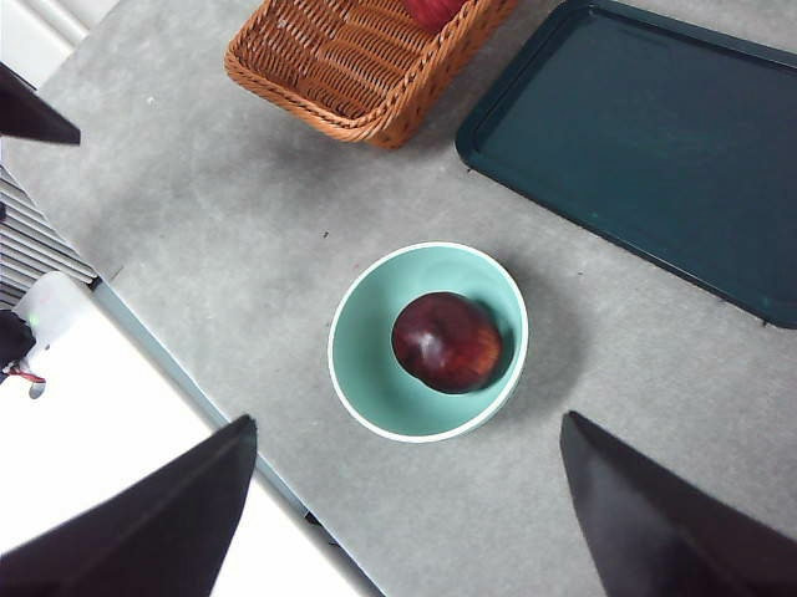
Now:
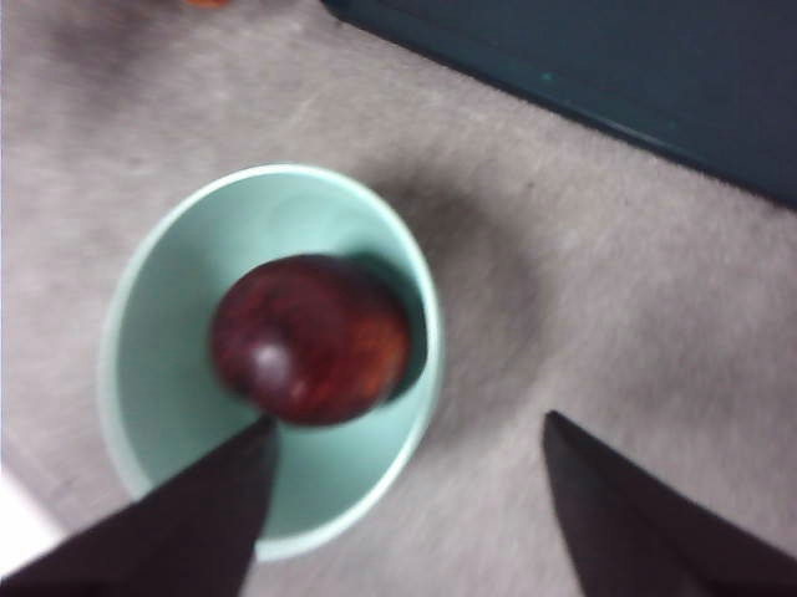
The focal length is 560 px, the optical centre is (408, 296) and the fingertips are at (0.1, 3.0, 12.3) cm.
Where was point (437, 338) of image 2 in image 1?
[522, 346]
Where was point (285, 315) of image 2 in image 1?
[441, 319]
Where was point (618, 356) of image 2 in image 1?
[625, 374]
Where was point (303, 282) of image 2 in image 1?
[450, 304]
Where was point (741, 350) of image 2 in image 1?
[697, 375]
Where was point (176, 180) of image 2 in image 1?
[350, 249]
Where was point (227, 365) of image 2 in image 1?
[405, 343]
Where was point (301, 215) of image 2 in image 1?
[443, 274]
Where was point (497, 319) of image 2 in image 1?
[554, 348]
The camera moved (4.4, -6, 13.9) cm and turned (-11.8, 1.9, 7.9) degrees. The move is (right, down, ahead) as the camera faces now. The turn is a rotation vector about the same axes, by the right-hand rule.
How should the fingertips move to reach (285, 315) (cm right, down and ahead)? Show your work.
In image 1: (441, 319)
Lens distortion: small
Corrected for the turn = (441, 319) rotated by (11.8, -1.9, -7.9) degrees = (418, 200)
Shift in x = 418 - 285 = 133 px
Pixels from centre = 418 - 408 = 10 px
Depth = (focal length * move right - pixels from centre * move ahead) / shift = (560 * 4.4 - 10 * 13.9) / 133 = (2464 - 139) / 133 = 2325 / 133 = 17.5 cm
Right of the camera = (x - centre x) * depth / focal length = (285 - 408) * 17.5 / 560 = -3.8 cm
Down from the camera = (y - centre y) * depth / focal length = (315 - 296) * 17.5 / 560 = 0.6 cm
Offset = (right, down, depth) - fingertips = (-3.8, 0.6, 17.5) - (0.1, 3.0, 12.3) = (-3.9, -2.4, 5.2) cm
Would the fingertips close on that exact spot? no
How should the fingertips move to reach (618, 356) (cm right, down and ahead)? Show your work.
In image 1: (625, 374)
Lens distortion: small
Corrected for the turn = (625, 374) rotated by (11.8, -1.9, -7.9) degrees = (604, 229)
Shift in y = 229 - 356 = -127 px
Pixels from centre = 229 - 296 = -67 px
Depth = (focal length * move down - pixels from centre * move ahead) / shift = (560 * (-6) - (-67) * 13.9) / (-127) = (-3360 - (-931.3)) / (-127) = -2428.7 / (-127) = 19.1 cm
Right of the camera = (x - centre x) * depth / focal length = (618 - 408) * 19.1 / 560 = 7.2 cm
Down from the camera = (y - centre y) * depth / focal length = (356 - 296) * 19.1 / 560 = 2.0 cm
Offset = (right, down, depth) - fingertips = (7.2, 2.0, 19.1) - (0.1, 3.0, 12.3) = (7.1, -1.0, 6.8) cm
Would the fingertips close on that exact spot? no
